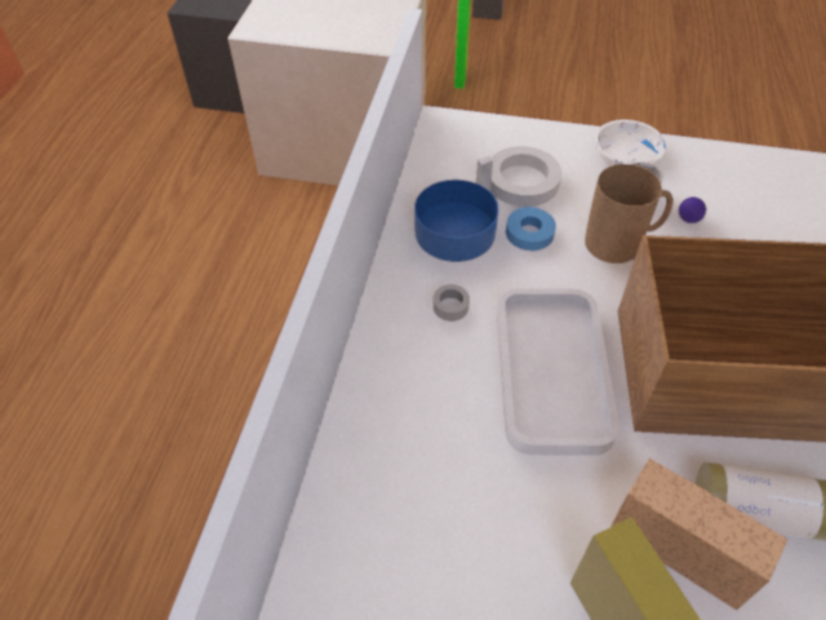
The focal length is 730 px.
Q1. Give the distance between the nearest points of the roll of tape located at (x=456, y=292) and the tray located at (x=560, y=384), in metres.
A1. 0.04

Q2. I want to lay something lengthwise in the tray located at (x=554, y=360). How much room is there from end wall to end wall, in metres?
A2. 0.21

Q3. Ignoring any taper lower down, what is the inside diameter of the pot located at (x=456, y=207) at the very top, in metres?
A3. 0.12

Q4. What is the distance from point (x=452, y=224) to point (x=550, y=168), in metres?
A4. 0.19

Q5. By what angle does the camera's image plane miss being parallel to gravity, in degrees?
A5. 51

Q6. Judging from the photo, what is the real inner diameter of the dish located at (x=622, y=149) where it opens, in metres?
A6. 0.10

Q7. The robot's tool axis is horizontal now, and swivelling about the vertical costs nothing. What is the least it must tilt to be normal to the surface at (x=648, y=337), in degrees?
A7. 0

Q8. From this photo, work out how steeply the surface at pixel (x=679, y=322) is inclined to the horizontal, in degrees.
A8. 0

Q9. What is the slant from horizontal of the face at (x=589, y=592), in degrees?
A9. 90

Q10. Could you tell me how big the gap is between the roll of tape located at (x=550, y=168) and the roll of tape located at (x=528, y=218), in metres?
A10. 0.02

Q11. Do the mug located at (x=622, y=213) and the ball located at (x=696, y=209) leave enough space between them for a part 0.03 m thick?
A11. Yes

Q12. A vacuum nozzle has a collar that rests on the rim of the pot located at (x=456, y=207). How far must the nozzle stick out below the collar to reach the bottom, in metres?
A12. 0.04

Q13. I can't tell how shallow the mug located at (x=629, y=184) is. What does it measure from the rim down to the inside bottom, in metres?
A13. 0.11

